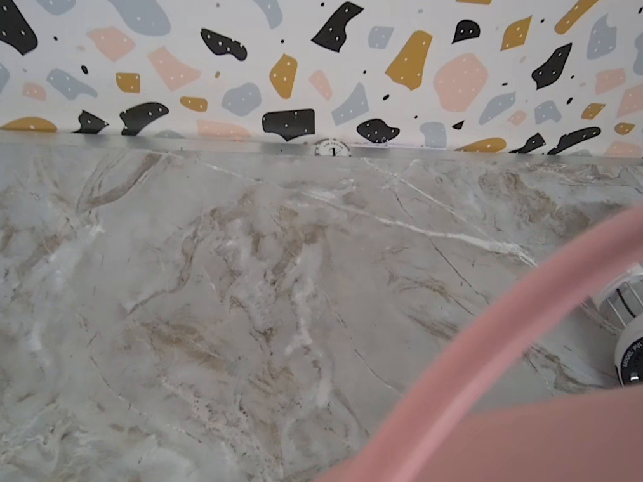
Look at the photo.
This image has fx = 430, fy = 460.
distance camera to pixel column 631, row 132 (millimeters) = 580
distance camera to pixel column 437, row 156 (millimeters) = 506
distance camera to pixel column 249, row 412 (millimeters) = 296
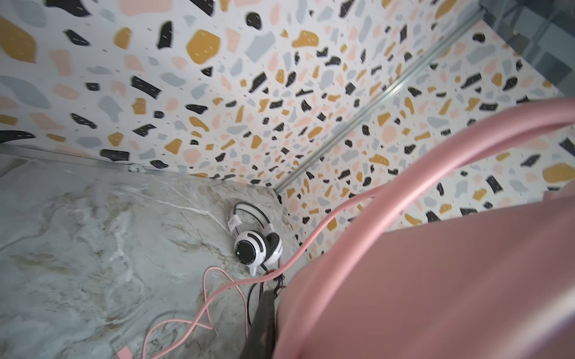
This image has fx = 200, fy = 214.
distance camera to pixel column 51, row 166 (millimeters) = 385
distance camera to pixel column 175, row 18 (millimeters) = 338
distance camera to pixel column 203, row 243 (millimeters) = 538
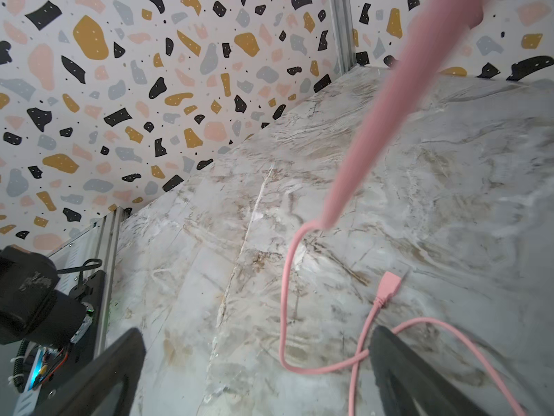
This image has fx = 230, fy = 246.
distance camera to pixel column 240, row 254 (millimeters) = 340
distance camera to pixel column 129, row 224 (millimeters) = 510
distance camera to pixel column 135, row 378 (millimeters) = 85
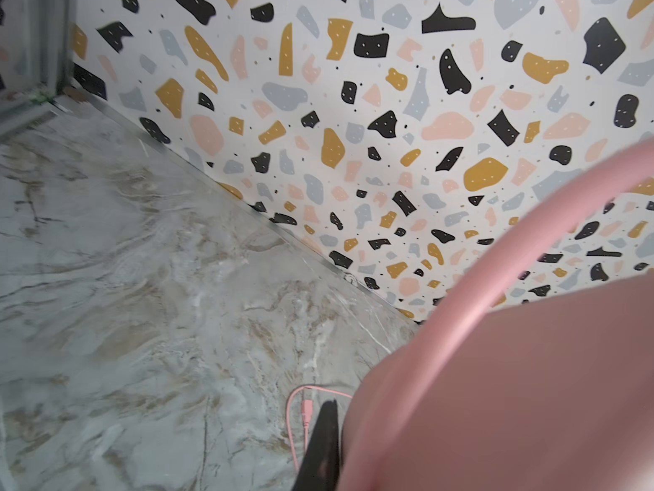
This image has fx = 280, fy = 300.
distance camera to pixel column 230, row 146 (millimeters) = 501
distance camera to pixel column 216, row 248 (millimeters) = 465
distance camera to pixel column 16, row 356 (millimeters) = 287
